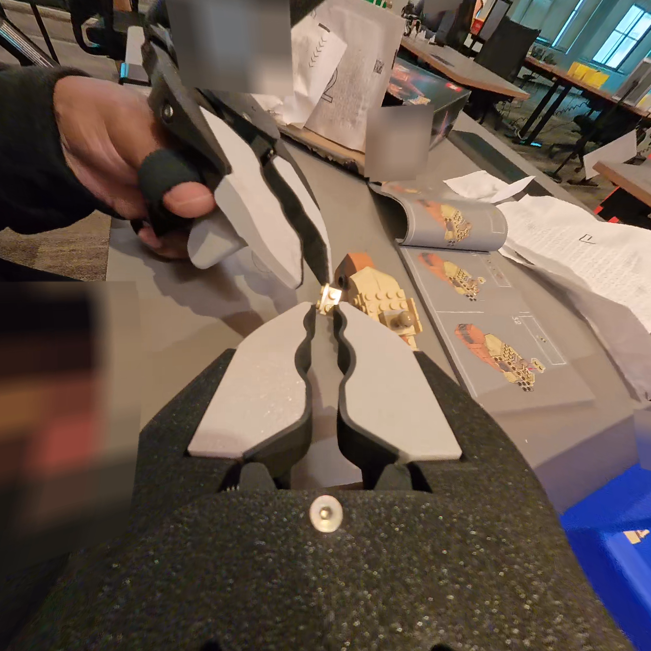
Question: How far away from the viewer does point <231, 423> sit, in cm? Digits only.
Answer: 7.0

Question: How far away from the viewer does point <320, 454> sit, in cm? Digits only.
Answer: 16.2

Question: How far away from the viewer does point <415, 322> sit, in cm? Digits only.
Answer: 17.6

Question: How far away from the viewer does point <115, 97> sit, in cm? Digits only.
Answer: 13.9

